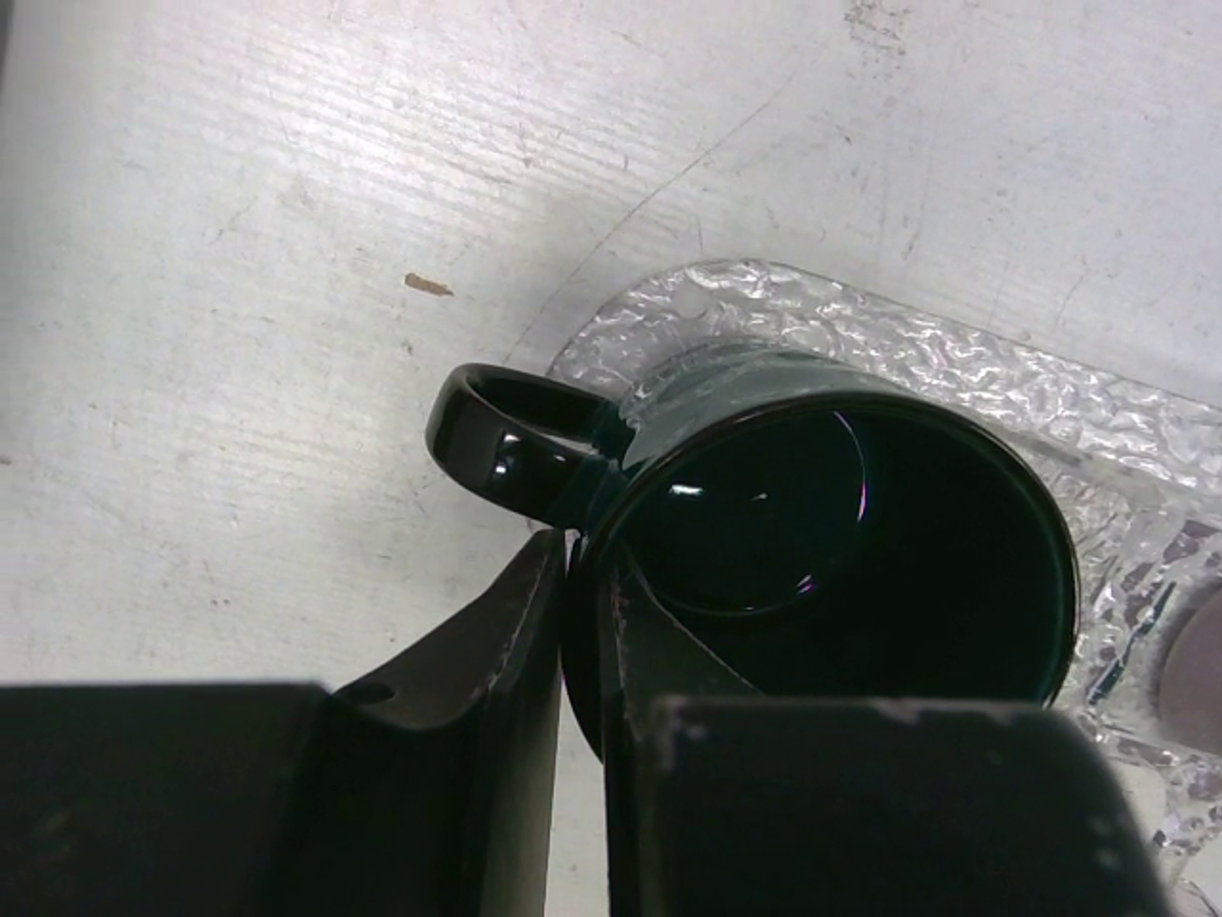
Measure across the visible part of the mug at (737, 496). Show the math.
Actual size ≈ 12.8 cm
Edge pixels: (454, 370), (1071, 646)
Apparent size = sqrt((1071 - 454)^2 + (646 - 370)^2) = 676 px
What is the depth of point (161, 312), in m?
0.191
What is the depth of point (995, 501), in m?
0.136
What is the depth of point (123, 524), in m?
0.207
